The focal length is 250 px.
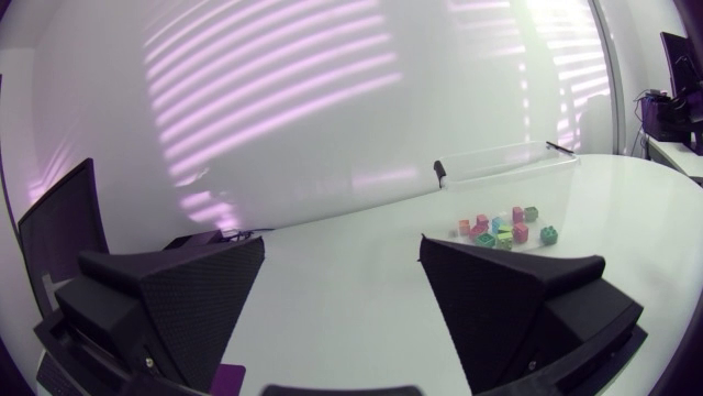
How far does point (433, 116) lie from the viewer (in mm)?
752

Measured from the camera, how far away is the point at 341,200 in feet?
2.720

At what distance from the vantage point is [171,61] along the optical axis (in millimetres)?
701

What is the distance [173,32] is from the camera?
67.0 cm

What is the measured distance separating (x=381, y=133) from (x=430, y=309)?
0.554 m

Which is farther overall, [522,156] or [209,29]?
[209,29]

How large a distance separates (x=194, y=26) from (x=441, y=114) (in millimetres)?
933

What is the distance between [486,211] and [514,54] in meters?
0.727

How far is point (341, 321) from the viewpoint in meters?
0.376

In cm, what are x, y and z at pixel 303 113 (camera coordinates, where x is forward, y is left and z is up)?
(75.9, 11.8, 20.6)

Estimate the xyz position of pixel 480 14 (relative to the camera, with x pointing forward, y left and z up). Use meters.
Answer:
(0.649, -0.503, 0.593)

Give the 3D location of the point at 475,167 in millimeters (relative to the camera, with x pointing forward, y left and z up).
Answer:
(502, -301, 26)

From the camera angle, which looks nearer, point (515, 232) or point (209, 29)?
point (515, 232)

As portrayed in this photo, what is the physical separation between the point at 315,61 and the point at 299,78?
3.00 inches

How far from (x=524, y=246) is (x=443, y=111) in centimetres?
50.8

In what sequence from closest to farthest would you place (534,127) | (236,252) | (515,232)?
(236,252)
(515,232)
(534,127)

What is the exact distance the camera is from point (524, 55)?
0.676m

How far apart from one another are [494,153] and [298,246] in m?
0.568

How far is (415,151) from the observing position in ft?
2.570

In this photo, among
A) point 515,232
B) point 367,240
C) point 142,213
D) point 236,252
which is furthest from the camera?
point 142,213

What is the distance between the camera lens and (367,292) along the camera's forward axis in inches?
17.17

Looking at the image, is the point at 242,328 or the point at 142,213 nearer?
the point at 242,328

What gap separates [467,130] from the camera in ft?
2.496
